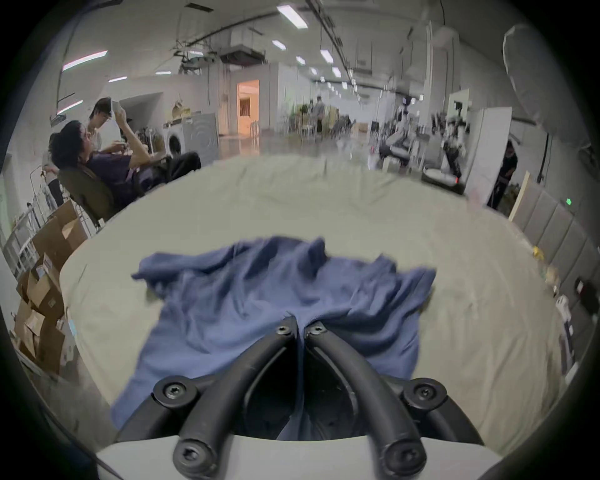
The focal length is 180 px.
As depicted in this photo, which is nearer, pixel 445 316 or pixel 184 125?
pixel 445 316

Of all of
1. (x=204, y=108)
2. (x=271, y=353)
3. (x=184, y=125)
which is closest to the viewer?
(x=271, y=353)

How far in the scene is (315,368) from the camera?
0.075m

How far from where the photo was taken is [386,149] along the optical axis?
3.175m

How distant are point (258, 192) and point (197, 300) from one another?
39.8cm

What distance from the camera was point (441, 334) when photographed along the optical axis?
19.8cm

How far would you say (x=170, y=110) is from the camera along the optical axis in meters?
1.454

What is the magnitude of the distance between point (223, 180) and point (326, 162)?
1.736 ft

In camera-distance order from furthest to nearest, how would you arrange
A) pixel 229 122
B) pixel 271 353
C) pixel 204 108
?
pixel 229 122
pixel 204 108
pixel 271 353

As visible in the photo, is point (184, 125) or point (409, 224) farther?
point (184, 125)

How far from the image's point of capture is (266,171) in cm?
69.6

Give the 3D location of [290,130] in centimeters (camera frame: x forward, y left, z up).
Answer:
(578.1, 37.3, 410.0)

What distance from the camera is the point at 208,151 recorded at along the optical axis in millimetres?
2046

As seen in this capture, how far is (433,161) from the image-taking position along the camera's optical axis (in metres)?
3.274

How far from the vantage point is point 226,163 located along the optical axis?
0.820 meters

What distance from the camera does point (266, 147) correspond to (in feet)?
13.781

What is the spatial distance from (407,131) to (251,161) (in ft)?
12.084

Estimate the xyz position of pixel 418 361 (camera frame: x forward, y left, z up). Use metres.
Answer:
(0.171, -0.162, -0.166)

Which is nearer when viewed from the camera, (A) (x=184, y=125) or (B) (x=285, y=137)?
(A) (x=184, y=125)

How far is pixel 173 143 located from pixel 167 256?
246.3 cm

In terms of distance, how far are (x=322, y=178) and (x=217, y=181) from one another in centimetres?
40.4

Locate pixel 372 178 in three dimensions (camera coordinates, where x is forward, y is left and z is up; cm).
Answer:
(72.1, -32.2, 27.5)

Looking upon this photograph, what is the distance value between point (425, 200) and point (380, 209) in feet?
1.039
